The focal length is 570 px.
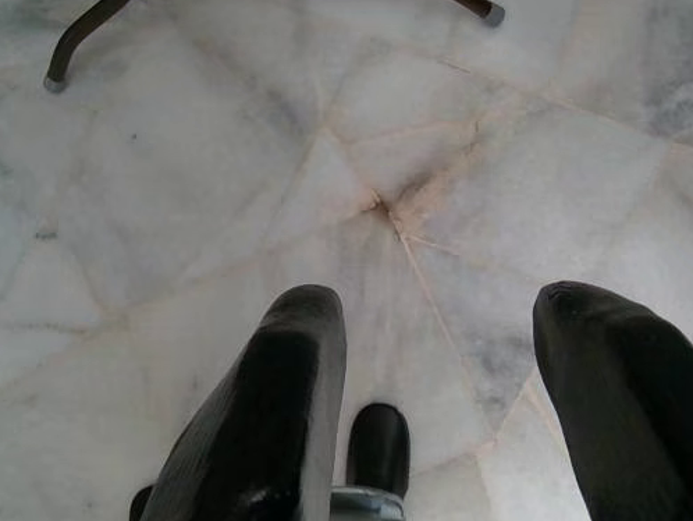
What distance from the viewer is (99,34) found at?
0.885m

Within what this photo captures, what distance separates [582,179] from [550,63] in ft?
0.546

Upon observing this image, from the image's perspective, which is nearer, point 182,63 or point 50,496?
point 50,496

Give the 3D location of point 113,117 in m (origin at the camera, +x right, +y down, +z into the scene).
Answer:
(-0.339, -0.207, 0.840)

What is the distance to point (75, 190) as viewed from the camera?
0.817m

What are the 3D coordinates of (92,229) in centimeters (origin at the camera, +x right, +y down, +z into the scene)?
(-35.0, -4.2, 79.4)

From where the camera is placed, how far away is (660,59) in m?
0.722

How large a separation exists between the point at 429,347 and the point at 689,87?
474mm

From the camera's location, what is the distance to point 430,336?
682mm

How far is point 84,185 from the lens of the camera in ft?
2.677

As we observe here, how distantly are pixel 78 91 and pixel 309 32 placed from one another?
36.0 centimetres

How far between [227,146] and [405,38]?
28.8 cm

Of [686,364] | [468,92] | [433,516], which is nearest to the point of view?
[686,364]

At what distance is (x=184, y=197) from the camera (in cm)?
77.9

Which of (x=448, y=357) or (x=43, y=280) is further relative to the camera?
(x=43, y=280)

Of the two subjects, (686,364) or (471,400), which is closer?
(686,364)

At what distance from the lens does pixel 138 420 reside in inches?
28.32

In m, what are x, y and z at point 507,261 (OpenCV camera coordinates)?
(0.199, 0.002, 0.688)

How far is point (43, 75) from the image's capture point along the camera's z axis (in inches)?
34.83

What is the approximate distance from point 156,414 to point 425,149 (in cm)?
48.2

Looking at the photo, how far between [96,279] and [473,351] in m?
0.507

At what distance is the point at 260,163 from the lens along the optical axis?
771 mm

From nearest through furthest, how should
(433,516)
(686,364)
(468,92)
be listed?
(686,364) → (433,516) → (468,92)
